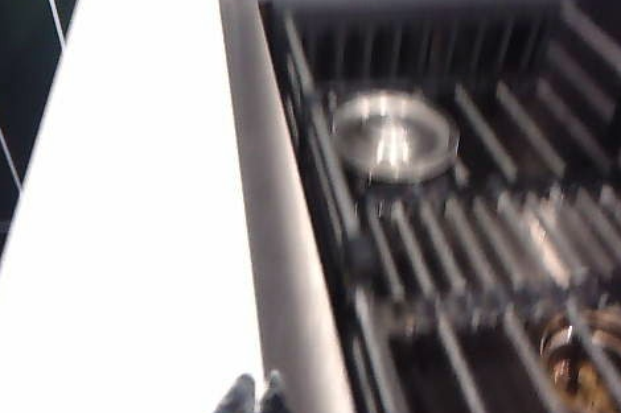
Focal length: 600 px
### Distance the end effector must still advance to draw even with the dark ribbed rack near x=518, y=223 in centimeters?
20.9 centimetres

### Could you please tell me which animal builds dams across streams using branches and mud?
The beaver

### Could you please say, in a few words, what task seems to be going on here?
Possibly loading or unloading a rack

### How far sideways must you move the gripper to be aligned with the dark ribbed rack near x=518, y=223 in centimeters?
right by 11.8 centimetres

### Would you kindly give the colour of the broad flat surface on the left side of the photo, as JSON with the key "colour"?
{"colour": "white"}

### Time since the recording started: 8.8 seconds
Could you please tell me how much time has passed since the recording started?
8.8 seconds

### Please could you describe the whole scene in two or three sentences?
A bright, flat surface fills much of the left side, bordered by a greyish metallic-looking edge. To the right is a dark, slatted rack holding a shiny round item, with another shiny, brownish item partly visible at the lower right. The view is rather blurry, and two dark gripper tips show at the bottom.

